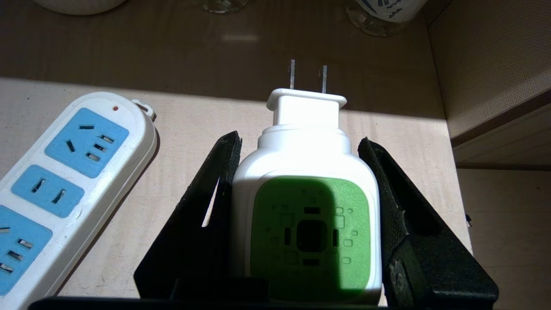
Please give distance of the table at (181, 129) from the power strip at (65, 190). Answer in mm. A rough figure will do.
86mm
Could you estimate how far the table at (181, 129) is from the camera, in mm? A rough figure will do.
221mm
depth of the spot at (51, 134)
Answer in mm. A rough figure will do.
171mm
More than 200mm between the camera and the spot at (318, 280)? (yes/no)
No
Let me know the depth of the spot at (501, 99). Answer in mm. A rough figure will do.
205mm
